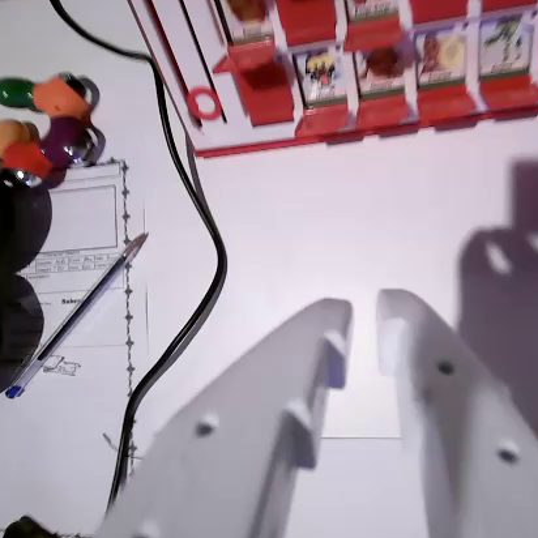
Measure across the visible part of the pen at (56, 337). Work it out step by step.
True span ≈ 14.1 cm
Opposite edges: (8, 397), (143, 234)
Span in pixels = √((143 - 8)² + (397 - 234)²) = 212 px
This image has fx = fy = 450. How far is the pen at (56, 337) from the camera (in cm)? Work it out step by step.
Depth = focal length × true span / span in pixels = 450 × 14.1 / 212 = 29.9 cm
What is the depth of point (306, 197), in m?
0.27
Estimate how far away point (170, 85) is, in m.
0.25
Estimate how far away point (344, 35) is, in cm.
22.2
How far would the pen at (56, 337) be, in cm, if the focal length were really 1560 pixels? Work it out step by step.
Depth = focal length × true span / span in pixels = 1560 × 14.1 / 212 = 103.8 cm
